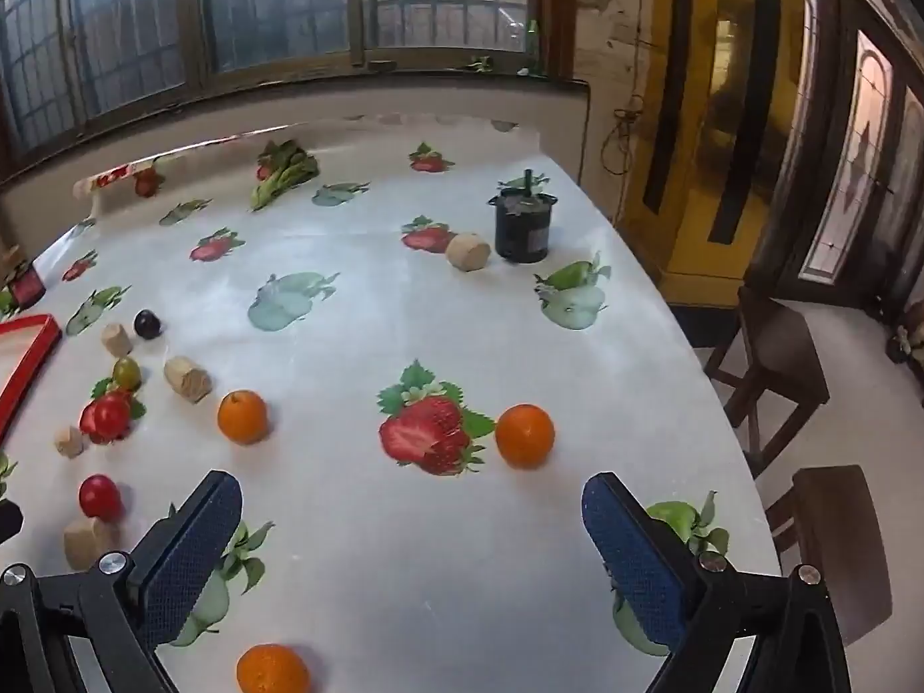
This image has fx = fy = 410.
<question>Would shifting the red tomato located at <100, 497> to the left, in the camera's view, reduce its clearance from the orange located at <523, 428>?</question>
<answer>No</answer>
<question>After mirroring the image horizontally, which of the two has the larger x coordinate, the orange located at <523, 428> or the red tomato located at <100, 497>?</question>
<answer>The red tomato</answer>
